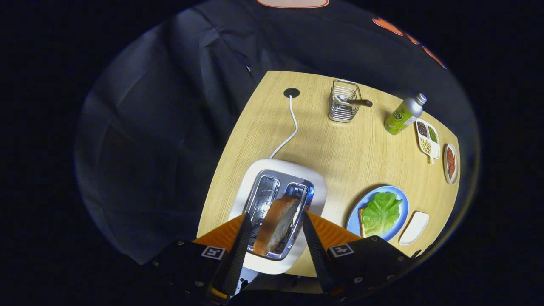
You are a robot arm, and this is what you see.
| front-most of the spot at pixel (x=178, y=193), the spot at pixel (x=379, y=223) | spot at pixel (x=379, y=223) |
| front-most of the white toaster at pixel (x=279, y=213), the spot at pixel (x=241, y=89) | white toaster at pixel (x=279, y=213) |
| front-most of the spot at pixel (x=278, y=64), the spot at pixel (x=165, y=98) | spot at pixel (x=165, y=98) |
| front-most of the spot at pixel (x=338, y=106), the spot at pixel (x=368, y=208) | spot at pixel (x=368, y=208) |
